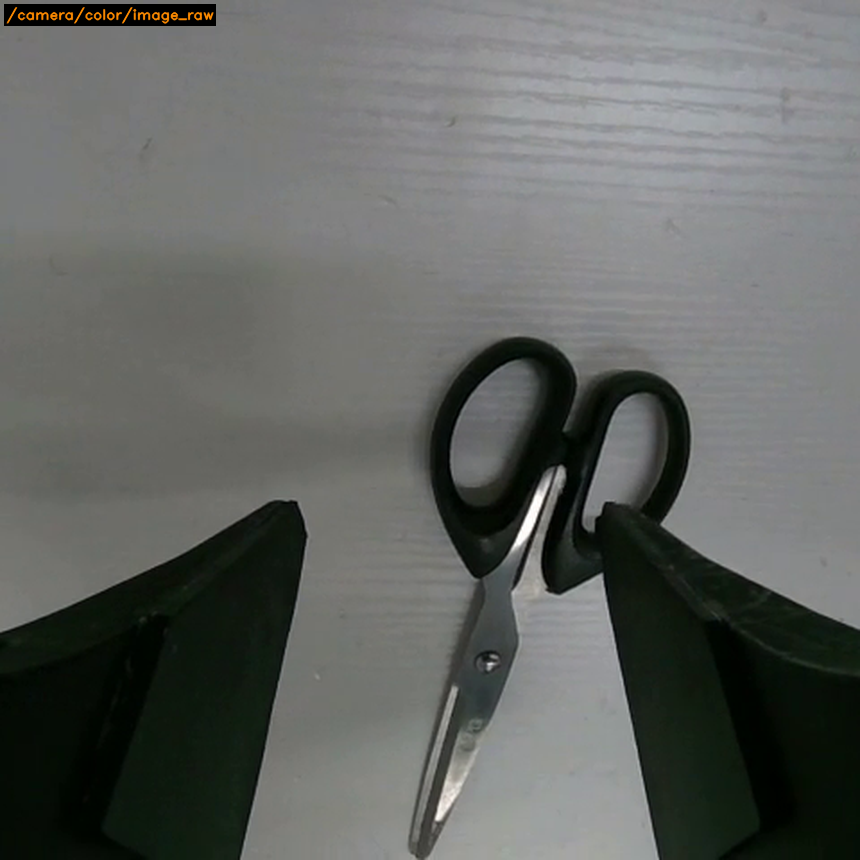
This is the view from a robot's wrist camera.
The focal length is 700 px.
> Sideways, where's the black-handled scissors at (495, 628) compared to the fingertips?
Around 10mm right.
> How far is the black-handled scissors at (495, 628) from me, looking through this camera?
It's roughly 188mm from the lens.
